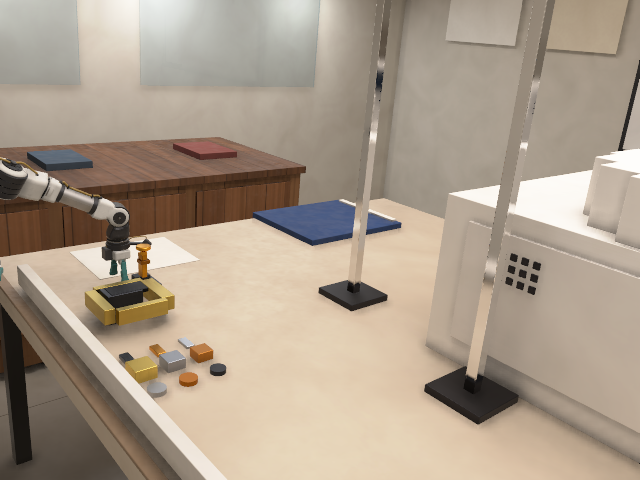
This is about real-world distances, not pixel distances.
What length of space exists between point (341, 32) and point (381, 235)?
9.717 ft

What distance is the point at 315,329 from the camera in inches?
68.24

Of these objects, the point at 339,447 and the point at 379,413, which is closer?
the point at 339,447

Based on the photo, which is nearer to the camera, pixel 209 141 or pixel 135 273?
pixel 135 273

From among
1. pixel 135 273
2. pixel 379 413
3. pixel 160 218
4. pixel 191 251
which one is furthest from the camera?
pixel 160 218

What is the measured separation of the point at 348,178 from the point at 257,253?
11.172 feet

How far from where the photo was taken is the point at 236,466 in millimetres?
1169

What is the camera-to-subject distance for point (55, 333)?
159.4cm

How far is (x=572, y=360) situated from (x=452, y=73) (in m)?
4.175

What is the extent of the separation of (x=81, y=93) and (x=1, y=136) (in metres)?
0.544

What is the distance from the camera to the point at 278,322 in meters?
1.756

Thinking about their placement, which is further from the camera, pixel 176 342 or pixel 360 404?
pixel 176 342

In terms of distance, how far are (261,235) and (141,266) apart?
716mm

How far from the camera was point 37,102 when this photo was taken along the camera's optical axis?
3.683 m

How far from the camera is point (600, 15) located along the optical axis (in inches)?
161.46

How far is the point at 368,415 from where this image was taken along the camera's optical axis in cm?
136.1

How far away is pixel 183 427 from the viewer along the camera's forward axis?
4.161 feet

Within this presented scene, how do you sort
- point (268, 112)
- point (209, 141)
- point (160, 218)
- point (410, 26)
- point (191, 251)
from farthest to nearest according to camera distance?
point (410, 26), point (268, 112), point (209, 141), point (160, 218), point (191, 251)

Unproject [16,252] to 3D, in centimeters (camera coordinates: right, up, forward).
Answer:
(-127.5, -5.3, 255.1)

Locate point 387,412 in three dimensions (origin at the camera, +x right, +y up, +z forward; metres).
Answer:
(0.153, -0.391, 1.378)

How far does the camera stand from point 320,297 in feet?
6.381

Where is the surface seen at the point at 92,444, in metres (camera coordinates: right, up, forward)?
(-0.884, -0.794, 2.358)

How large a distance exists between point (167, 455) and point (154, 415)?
0.083 metres
